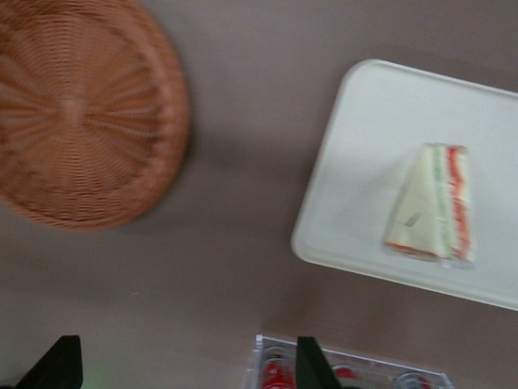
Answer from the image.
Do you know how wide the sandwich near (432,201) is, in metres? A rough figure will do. 0.09 metres.
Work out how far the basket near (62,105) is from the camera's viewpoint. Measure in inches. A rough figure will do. 18 inches.
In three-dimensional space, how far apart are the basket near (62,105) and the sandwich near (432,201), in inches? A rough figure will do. 18 inches.
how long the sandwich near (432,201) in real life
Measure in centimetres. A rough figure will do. 14 centimetres.
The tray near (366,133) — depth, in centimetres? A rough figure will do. 44 centimetres.
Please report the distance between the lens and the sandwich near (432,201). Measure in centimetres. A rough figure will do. 41 centimetres.
